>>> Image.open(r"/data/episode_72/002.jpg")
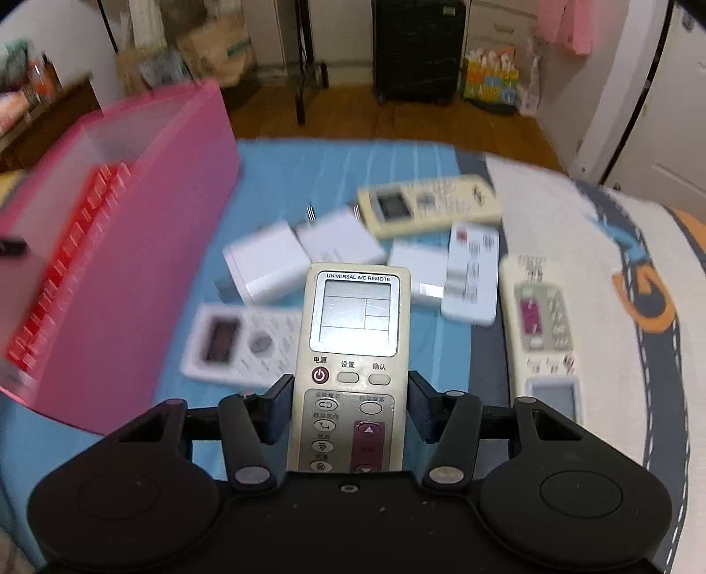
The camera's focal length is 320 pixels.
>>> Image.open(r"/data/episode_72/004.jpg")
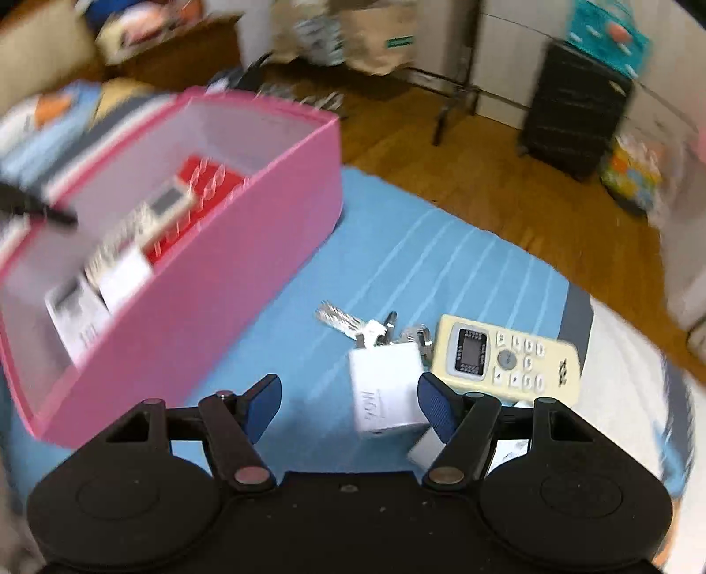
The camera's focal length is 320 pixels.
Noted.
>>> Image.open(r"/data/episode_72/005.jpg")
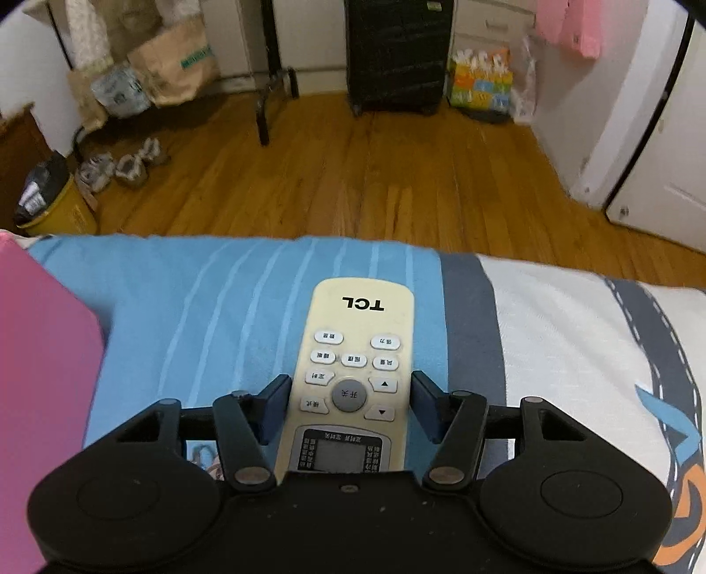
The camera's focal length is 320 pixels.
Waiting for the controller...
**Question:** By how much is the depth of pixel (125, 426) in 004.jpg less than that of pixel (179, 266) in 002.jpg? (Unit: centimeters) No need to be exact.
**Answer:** 16 centimetres.

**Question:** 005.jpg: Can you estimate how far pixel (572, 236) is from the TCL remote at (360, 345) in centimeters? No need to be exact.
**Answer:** 97 centimetres.

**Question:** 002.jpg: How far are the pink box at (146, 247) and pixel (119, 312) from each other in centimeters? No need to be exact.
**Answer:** 5 centimetres.

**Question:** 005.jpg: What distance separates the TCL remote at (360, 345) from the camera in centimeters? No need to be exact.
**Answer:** 14 centimetres.

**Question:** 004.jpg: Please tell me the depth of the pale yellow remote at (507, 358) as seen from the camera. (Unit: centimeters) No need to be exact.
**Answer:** 22 centimetres.

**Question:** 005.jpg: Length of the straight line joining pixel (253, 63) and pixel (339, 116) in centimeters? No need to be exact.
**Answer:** 54 centimetres.

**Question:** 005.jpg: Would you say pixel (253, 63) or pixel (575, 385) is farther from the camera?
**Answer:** Pixel (253, 63).

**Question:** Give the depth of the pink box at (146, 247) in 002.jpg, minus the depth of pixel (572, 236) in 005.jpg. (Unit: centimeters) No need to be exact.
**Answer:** -62 centimetres.

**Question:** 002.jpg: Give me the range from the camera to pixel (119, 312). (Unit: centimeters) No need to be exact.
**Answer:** 17 centimetres.

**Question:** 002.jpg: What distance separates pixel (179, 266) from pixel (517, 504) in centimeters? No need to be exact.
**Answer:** 25 centimetres.

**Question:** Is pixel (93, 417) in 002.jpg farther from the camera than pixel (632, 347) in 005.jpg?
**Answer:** Nope.

